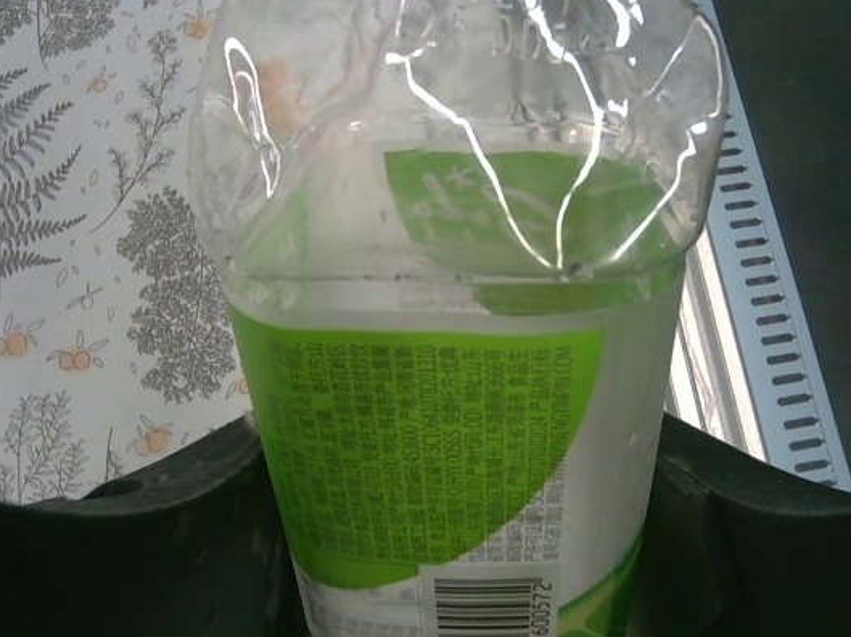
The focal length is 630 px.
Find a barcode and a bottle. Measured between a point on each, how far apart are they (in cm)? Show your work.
Barcode: pixel (493, 624), depth ≈ 7.7 cm
Bottle: pixel (460, 452), depth ≈ 6.5 cm
Offset across the image ≈ 2.5 cm
Depth offset = 7.7 - 6.5 = 1.2 cm
Straight-line distance = √(offset across the image² + depth offset²) = √(2.5² + 1.2²) = 2.8 cm
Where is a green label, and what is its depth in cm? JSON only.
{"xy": [411, 443], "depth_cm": 6.4}
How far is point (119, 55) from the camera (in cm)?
37.5
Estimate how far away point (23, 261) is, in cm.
34.4
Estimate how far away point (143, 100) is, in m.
0.368
